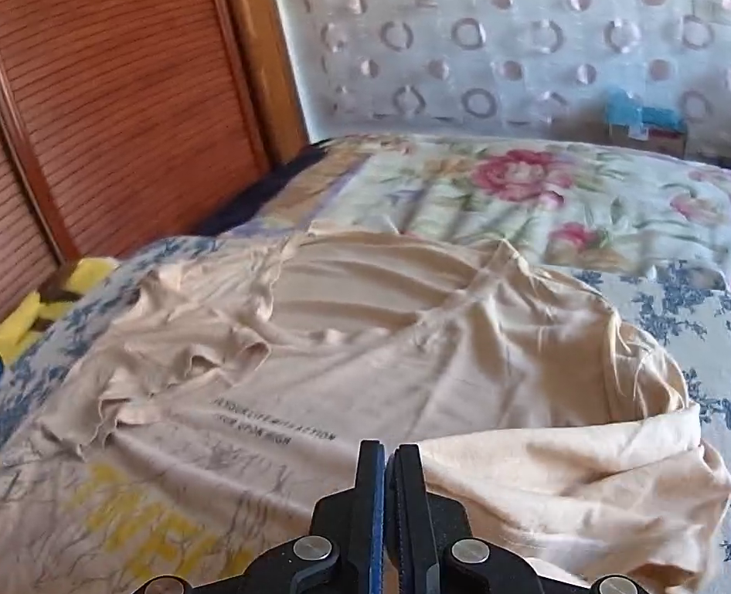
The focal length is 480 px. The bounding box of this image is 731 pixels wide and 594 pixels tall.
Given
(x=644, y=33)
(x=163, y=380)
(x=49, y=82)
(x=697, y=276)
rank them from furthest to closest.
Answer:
(x=644, y=33)
(x=49, y=82)
(x=697, y=276)
(x=163, y=380)

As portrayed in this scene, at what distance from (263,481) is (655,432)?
0.200m

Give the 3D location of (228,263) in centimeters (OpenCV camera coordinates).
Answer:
(-13.1, -3.3, 44.3)

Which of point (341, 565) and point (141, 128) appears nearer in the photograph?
point (341, 565)

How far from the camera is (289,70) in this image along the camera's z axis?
213.0 cm

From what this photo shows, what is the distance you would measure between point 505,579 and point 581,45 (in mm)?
1979

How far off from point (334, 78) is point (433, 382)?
84.58 inches

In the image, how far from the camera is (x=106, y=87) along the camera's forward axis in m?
0.875

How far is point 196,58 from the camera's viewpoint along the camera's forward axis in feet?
3.554

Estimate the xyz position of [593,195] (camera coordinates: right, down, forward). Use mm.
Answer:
(506, -234, 966)

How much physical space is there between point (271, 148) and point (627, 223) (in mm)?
1019

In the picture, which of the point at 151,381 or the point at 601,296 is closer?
the point at 601,296

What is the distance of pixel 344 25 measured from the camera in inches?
75.37

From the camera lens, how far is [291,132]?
2.232 meters

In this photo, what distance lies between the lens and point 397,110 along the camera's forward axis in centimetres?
208.1

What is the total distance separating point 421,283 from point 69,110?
0.893 m

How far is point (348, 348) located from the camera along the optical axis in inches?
12.35

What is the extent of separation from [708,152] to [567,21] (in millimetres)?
751

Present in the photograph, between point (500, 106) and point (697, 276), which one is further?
point (500, 106)

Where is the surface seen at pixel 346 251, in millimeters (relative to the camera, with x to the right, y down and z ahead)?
(-17, -40, 416)

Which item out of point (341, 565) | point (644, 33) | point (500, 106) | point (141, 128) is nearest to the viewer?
point (341, 565)

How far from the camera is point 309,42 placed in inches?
80.22

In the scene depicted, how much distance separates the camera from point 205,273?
442 mm
